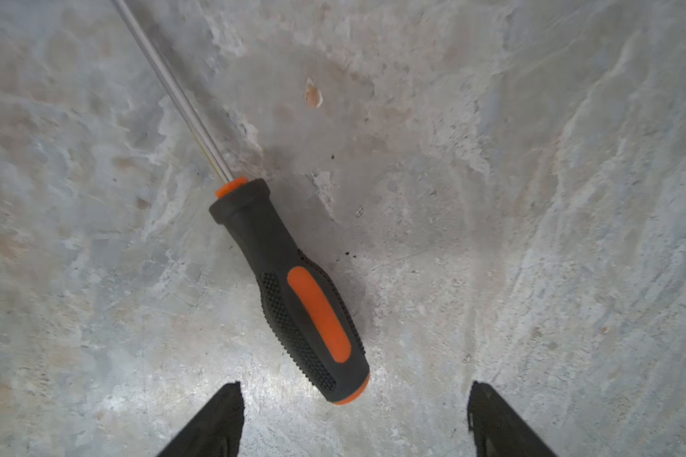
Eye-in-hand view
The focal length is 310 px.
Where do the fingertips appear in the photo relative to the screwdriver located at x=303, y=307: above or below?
The fingertips appear below the screwdriver located at x=303, y=307 in the photo.

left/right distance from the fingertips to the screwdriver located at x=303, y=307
Roughly 2.3 cm left for the screwdriver located at x=303, y=307.

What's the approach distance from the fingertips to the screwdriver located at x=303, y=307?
Approximately 3.2 cm.

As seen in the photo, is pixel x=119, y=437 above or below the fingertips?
In the photo, pixel x=119, y=437 is below the fingertips.

